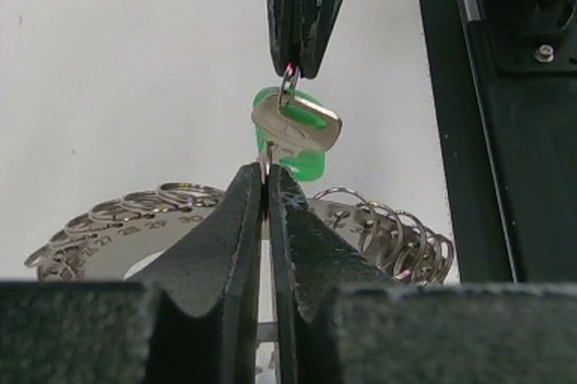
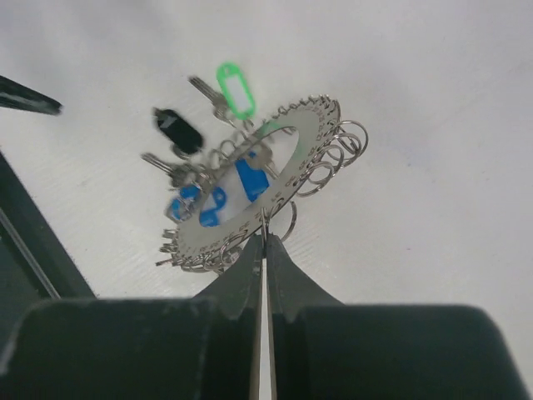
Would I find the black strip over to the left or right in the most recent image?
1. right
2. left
2
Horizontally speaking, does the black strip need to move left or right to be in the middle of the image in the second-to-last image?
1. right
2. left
2
